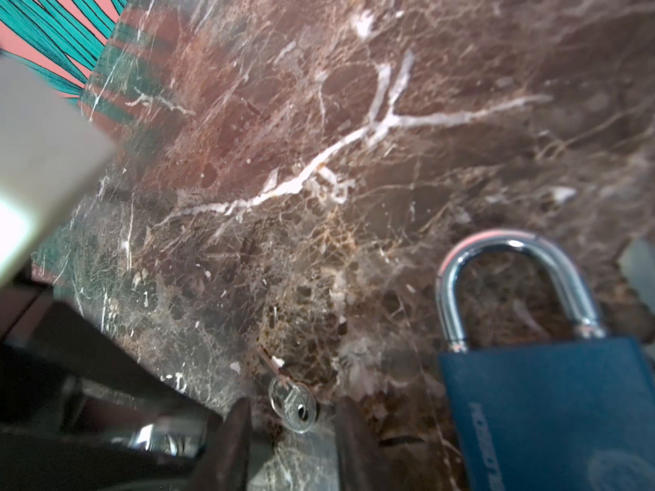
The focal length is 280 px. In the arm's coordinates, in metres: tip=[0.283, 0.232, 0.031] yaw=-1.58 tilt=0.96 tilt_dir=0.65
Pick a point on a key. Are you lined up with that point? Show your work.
Key: at (294, 410)
Where the gripper would land if lowered straight down: (317, 401)
Gap right in the picture ≈ -0.012 m
Gap up in the picture ≈ -0.005 m
Picture right, in the arm's axes = (cos(yaw), sin(yaw)) = (cos(-1.58), sin(-1.58)) = (-0.009, -1.000)
Picture up, in the arm's axes = (-sin(yaw), cos(yaw)) = (1.000, -0.009)
Move = gap right × picture right + gap up × picture up = -0.012 × (-0.009, -1.000) + (-0.005) × (1.000, -0.009) = (-0.005, 0.012) m
Target = tip + move = (0.283, 0.232) + (-0.005, 0.012) = (0.278, 0.244) m
Length of the move = √((-0.005)² + 0.012²) = 0.013 m
Lined up (within 0.02 m)? 0.013 < 0.02, so yes
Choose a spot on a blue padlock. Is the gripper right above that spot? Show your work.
Blue padlock: at (560, 416)
Where the gripper would land if lowered straight down: (317, 401)
Gap right in the picture ≈ 0.070 m
Gap up in the picture ≈ 0.009 m (as if seen from straight overhead; perspective puts the point's pixel below the landing spot)
Picture right, in the arm's axes = (cos(yaw), sin(yaw)) = (cos(-1.58), sin(-1.58)) = (-0.009, -1.000)
Picture up, in the arm's axes = (-sin(yaw), cos(yaw)) = (1.000, -0.009)
Move = gap right × picture right + gap up × picture up = 0.070 × (-0.009, -1.000) + 0.009 × (1.000, -0.009) = (0.008, -0.070) m
Target = tip + move = (0.283, 0.232) + (0.008, -0.070) = (0.291, 0.162) m
Length of the move = √(0.008² + (-0.070)²) = 0.070 m
Lined up (within 0.02 m)? 0.070 ≥ 0.02, so no
